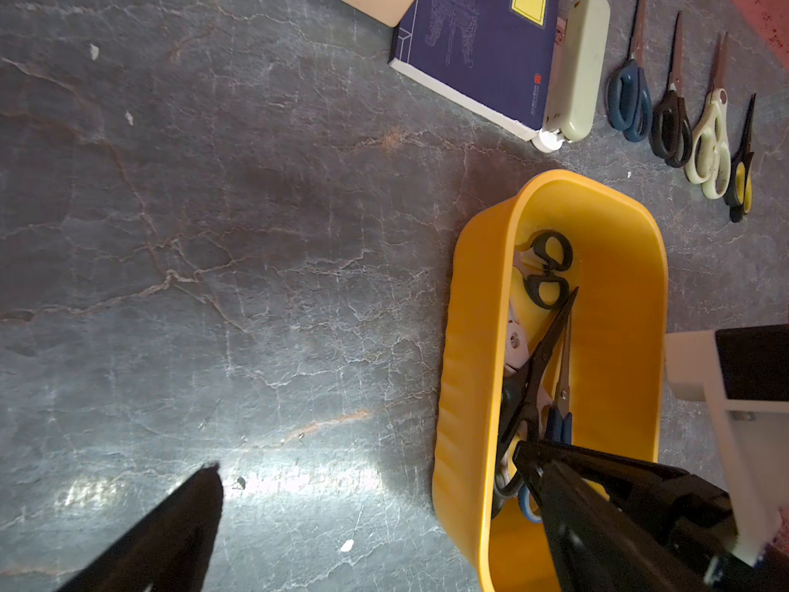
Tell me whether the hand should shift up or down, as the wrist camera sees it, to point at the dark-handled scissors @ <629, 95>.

Camera frame says up.

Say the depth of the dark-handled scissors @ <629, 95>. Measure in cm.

I'd say 32.8 centimetres.

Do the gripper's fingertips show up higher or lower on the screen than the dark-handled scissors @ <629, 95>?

The gripper's fingertips are lower in the image.

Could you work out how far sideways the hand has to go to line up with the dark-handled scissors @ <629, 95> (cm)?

Roughly 24.5 centimetres right.

